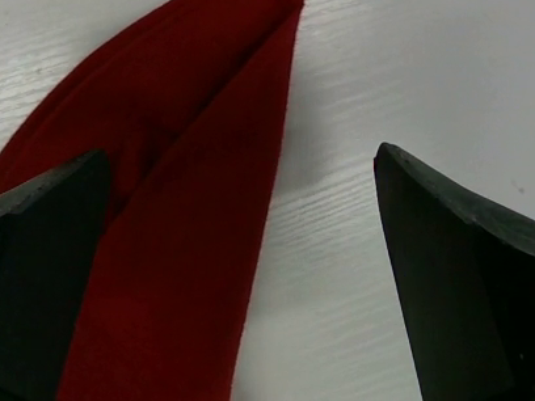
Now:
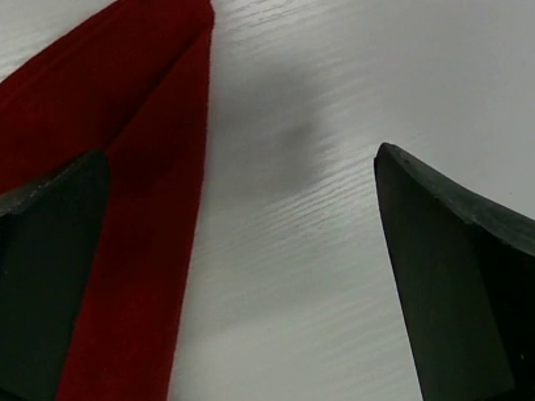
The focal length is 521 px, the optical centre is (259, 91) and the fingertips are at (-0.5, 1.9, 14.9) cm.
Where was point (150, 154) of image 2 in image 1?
[228, 126]
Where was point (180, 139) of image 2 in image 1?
[256, 114]
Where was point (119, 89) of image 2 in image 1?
[205, 62]
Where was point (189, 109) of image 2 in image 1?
[267, 86]
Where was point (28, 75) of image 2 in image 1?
[120, 45]
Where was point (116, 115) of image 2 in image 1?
[200, 87]
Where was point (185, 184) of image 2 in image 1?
[257, 158]
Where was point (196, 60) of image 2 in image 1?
[282, 40]
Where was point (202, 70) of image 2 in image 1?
[287, 49]
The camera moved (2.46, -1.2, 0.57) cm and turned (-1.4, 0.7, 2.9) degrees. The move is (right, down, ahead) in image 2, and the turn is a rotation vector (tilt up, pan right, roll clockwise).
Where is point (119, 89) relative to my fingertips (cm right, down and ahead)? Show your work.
Same point in image 1: (205, 62)
Lens distortion: small
Corrected for the turn = (205, 62) rotated by (1.4, -0.7, -2.9) degrees = (197, 52)
Disparity in x = 197 - 119 = 78 px
Pixels from centre = 197 - 259 = -62 px
Depth = (focal length · move right - pixels from centre · move ahead) / disparity = (521 · 2.46 - (-62) · 0.57) / 78 = (1281.66 - (-35.34)) / 78 = 1317 / 78 = 16.9 cm
Right of the camera = (x - centre x) · depth / focal length = (119 - 259) · 16.9 / 521 = -4.5 cm
Down from the camera = (y - centre y) · depth / focal length = (89 - 91) · 16.9 / 521 = -0.1 cm
Offset = (right, down, depth) - fingertips = (-4.5, -0.1, 16.9) - (-0.5, 1.9, 14.9) = (-4.0, -2.0, 2.0) cm
Is that point where the fingertips would close? no
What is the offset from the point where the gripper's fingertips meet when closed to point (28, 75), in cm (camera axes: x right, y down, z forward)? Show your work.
Same point in image 1: (120, 45)
Lens distortion: small
Corrected for the turn = (120, 45) rotated by (1.4, -0.7, -2.9) degrees = (110, 39)
Disparity in x = 110 - 28 = 82 px
Pixels from centre = 110 - 259 = -149 px
Depth = (focal length · move right - pixels from centre · move ahead) / disparity = (521 · 2.46 - (-149) · 0.57) / 82 = (1281.66 - (-84.93)) / 82 = 1366.59 / 82 = 16.7 cm
Right of the camera = (x - centre x) · depth / focal length = (28 - 259) · 16.7 / 521 = -7.4 cm
Down from the camera = (y - centre y) · depth / focal length = (75 - 91) · 16.7 / 521 = -0.5 cm
Offset = (right, down, depth) - fingertips = (-7.4, -0.5, 16.7) - (-0.5, 1.9, 14.9) = (-6.9, -2.4, 1.8) cm
Is that point where the fingertips would close? no
